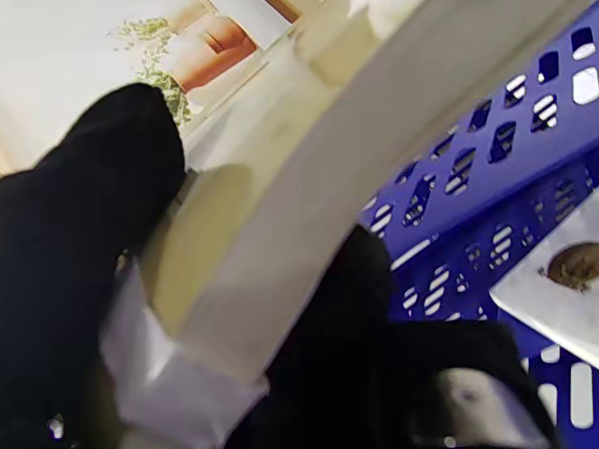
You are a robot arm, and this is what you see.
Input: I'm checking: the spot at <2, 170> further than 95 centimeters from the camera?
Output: No
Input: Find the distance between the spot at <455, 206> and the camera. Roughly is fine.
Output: 23 centimeters from the camera.
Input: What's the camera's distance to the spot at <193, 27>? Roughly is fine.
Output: Looks like 79 centimeters.
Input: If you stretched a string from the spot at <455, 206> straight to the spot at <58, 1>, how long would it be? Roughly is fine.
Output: Close to 89 centimeters.
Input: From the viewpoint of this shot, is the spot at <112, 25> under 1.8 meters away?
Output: Yes
